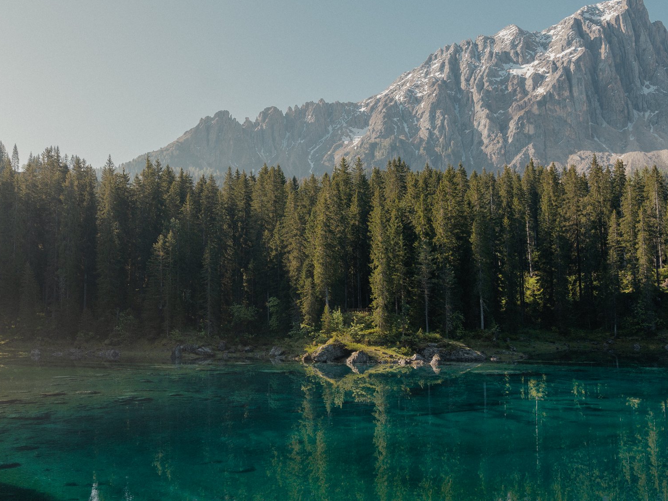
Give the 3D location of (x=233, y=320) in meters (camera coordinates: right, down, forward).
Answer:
(-14.86, 10.36, 73.40)

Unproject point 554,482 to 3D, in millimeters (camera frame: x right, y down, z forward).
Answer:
(8988, 9440, 20312)

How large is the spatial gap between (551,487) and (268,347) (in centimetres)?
5283

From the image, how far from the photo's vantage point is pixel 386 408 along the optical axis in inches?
1360

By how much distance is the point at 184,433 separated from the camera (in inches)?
1084

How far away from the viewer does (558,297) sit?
232 ft

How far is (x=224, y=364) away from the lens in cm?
5908

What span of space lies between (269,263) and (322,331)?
622 inches

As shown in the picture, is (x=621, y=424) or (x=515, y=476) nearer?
(x=515, y=476)

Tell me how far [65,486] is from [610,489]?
21238mm

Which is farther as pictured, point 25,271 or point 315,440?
point 25,271

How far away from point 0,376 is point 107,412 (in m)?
22.5

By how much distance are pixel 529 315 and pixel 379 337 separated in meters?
27.3

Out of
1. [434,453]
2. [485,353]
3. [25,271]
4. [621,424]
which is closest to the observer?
[434,453]

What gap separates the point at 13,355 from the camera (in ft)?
211

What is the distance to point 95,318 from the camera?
7330cm

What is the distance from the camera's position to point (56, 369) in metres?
53.0

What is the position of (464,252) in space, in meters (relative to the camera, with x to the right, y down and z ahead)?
(18.18, 0.21, 68.68)

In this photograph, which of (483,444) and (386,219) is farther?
(386,219)

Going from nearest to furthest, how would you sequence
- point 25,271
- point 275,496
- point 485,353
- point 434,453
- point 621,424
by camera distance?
1. point 275,496
2. point 434,453
3. point 621,424
4. point 485,353
5. point 25,271

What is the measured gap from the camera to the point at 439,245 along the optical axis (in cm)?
6490

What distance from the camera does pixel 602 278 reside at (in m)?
70.6

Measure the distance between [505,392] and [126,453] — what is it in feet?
93.1
